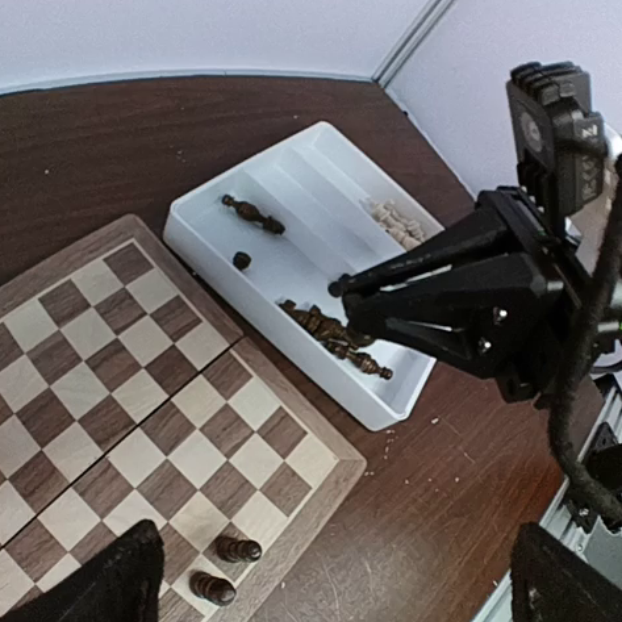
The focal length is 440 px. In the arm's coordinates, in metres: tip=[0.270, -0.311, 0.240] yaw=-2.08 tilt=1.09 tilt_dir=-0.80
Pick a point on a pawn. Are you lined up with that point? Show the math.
Pawn: at (212, 588)
Going straight down, the gripper lands at: (184, 561)
Error right in the image ≈ 0.008 m
Error up in the image ≈ -0.014 m
Image right, in the arm's axes = (cos(yaw), sin(yaw)) = (cos(-2.08), sin(-2.08)) = (-0.487, -0.873)
Image up, in the arm's axes = (-sin(yaw), cos(yaw)) = (0.873, -0.487)
Move = error right × image right + error up × image up = 0.008 × (-0.487, -0.873) + (-0.014) × (0.873, -0.487) = (-0.016, 0.000) m
New position = tip + move = (0.270, -0.311) + (-0.016, 0.000) = (0.254, -0.311) m
Distance to move = √((-0.016)² + 0.000²) = 0.016 m
Lined up (within 0.02 m)? 0.016 < 0.02, so yes
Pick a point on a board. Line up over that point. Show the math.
Board: at (87, 406)
Going straight down, the gripper lands at: (184, 561)
Error right in the image ≈ -0.080 m
Error up in the image ≈ 0.088 m
Image right, in the arm's axes = (cos(yaw), sin(yaw)) = (cos(-2.08), sin(-2.08)) = (-0.487, -0.873)
Image up, in the arm's axes = (-sin(yaw), cos(yaw)) = (0.873, -0.487)
Move = error right × image right + error up × image up = -0.080 × (-0.487, -0.873) + 0.088 × (0.873, -0.487) = (0.116, 0.027) m
New position = tip + move = (0.270, -0.311) + (0.116, 0.027) = (0.386, -0.284) m
Distance to move = √(0.116² + 0.027²) = 0.119 m
Lined up before moving (within 0.02 m)? 0.119 ≥ 0.02, so no
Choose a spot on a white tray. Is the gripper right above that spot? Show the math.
White tray: at (312, 180)
Going straight down, the gripper lands at: (184, 561)
Error right in the image ≈ 0.072 m
Error up in the image ≈ 0.393 m
Image right, in the arm's axes = (cos(yaw), sin(yaw)) = (cos(-2.08), sin(-2.08)) = (-0.487, -0.873)
Image up, in the arm's axes = (-sin(yaw), cos(yaw)) = (0.873, -0.487)
Move = error right × image right + error up × image up = 0.072 × (-0.487, -0.873) + 0.393 × (0.873, -0.487) = (0.308, -0.254) m
New position = tip + move = (0.270, -0.311) + (0.308, -0.254) = (0.578, -0.565) m
Distance to move = √(0.308² + (-0.254)²) = 0.399 m
Lined up (within 0.02 m)? 0.399 ≥ 0.02, so no
